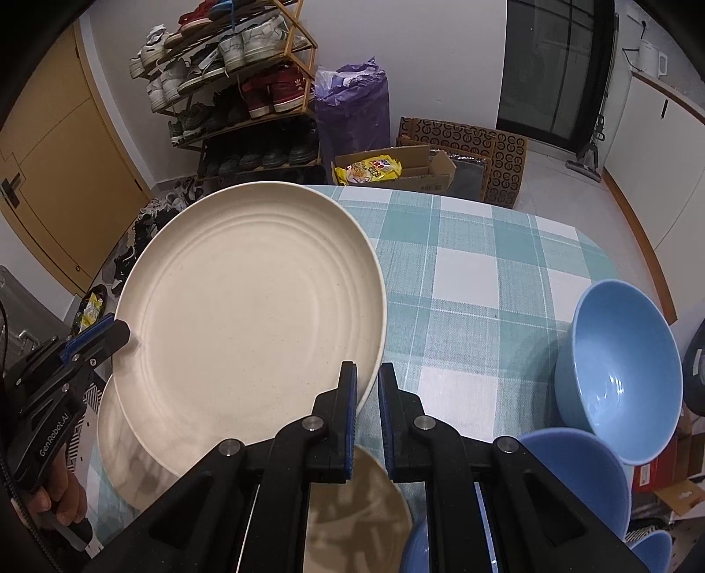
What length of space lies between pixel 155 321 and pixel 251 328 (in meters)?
0.09

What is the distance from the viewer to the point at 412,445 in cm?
7.1

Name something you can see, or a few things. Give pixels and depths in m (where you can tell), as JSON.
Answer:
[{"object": "brown plate", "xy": [359, 507], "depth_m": 0.171}, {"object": "lowest blue bowl", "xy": [652, 551]}]

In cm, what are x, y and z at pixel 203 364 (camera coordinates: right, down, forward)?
(-10.6, 3.9, 15.2)

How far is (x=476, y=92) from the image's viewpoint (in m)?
0.68

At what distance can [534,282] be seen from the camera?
0.28m

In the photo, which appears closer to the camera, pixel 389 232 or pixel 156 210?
pixel 389 232

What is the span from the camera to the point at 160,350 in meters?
0.15

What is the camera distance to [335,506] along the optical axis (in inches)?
6.88

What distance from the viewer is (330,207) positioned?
0.16 meters

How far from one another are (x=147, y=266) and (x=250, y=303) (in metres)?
0.10

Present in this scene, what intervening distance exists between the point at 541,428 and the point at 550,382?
0.05 metres

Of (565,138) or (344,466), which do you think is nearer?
(344,466)

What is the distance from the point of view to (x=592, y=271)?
282mm

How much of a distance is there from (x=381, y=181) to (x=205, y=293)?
60.4cm

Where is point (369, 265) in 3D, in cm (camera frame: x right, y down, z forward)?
(0.2, -2.2, 14.6)

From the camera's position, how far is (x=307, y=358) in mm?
149

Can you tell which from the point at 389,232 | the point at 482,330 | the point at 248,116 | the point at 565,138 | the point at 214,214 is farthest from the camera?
the point at 565,138
